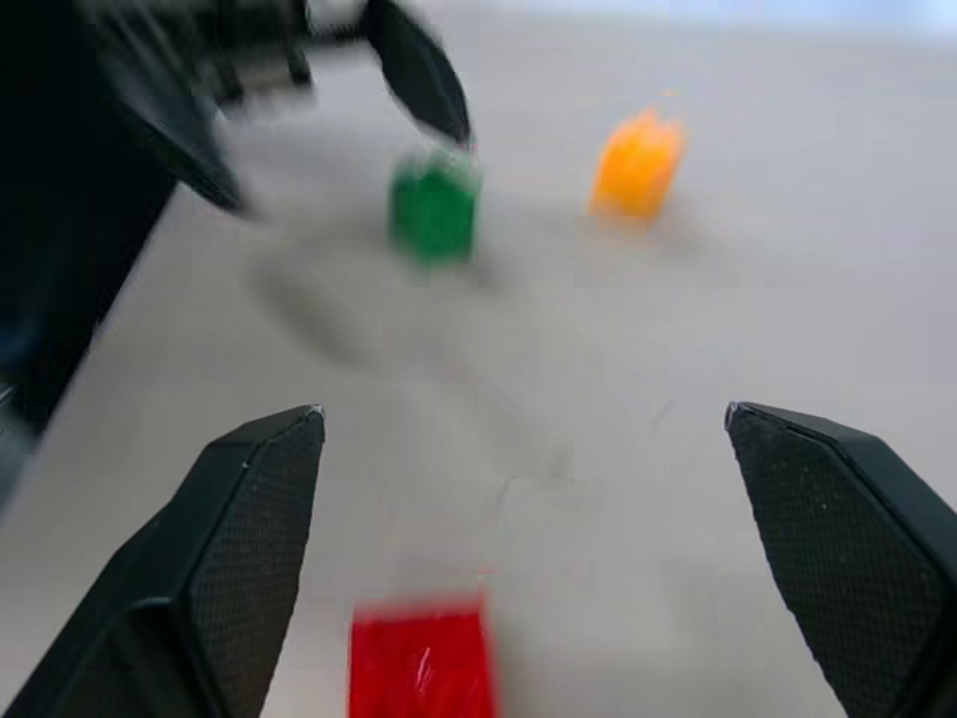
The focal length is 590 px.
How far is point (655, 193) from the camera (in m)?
0.303
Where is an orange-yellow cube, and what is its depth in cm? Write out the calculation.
Pixel: (639, 163)
Endpoints: (602, 154), (672, 180)
Size in pixels = sqrt((672 - 602)^2 + (180 - 154)^2) = 75 px
Real size: about 3.9 cm
Depth = focal length * real size / size in pixels = 590 * 3.9 / 75 = 30.7 cm
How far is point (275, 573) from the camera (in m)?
0.078
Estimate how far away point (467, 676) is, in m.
0.120
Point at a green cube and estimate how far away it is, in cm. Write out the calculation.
Pixel: (432, 210)
Endpoints: (389, 199), (476, 208)
Size in pixels = sqrt((476 - 389)^2 + (208 - 199)^2) = 87 px
Real size: about 3.8 cm
Depth = focal length * real size / size in pixels = 590 * 3.8 / 87 = 25.8 cm
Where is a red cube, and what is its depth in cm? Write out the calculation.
Pixel: (420, 666)
Endpoints: (350, 657), (489, 657)
Size in pixels = 489 - 350 = 139 px
Real size: about 2.9 cm
Depth = focal length * real size / size in pixels = 590 * 2.9 / 139 = 12.3 cm
